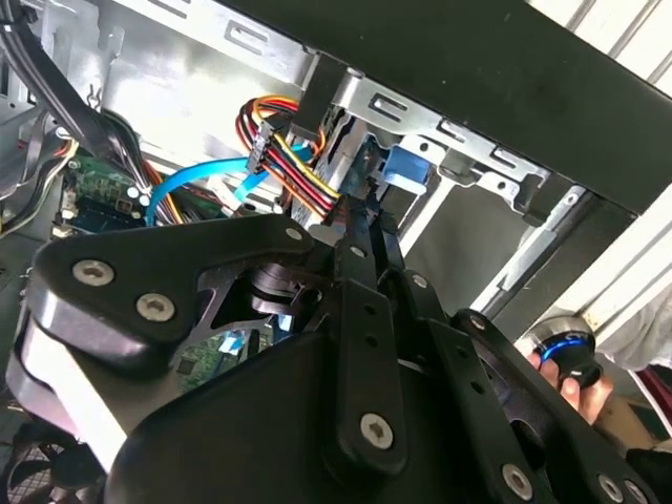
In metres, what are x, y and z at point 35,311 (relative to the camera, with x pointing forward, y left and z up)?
(0.065, 0.047, -0.010)

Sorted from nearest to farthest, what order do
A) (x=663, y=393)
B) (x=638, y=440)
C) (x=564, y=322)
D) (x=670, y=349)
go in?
(x=564, y=322)
(x=670, y=349)
(x=663, y=393)
(x=638, y=440)

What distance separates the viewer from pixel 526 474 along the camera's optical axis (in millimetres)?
68

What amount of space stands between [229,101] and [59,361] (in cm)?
25.9

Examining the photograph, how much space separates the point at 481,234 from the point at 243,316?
0.166 m

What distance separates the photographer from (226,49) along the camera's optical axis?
0.392 feet

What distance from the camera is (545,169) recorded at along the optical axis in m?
0.147

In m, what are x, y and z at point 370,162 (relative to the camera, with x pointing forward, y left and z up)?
(0.163, -0.014, 0.034)

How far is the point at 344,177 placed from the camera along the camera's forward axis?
0.168m

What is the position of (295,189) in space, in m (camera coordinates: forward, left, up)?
(0.155, 0.014, 0.022)

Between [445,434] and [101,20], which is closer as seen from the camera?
[445,434]

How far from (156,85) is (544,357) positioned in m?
0.419

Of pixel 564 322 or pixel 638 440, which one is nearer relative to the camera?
pixel 564 322

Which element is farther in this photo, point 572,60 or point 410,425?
point 572,60

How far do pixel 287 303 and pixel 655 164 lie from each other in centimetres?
13.4

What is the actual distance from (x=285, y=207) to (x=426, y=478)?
0.199 meters

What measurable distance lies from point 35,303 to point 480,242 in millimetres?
208

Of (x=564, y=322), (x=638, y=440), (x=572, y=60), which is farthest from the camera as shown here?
(x=638, y=440)

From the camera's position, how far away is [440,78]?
0.400 feet

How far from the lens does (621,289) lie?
412mm

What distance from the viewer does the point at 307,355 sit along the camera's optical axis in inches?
3.16

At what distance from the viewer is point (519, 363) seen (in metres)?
0.108

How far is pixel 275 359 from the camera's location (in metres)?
0.076
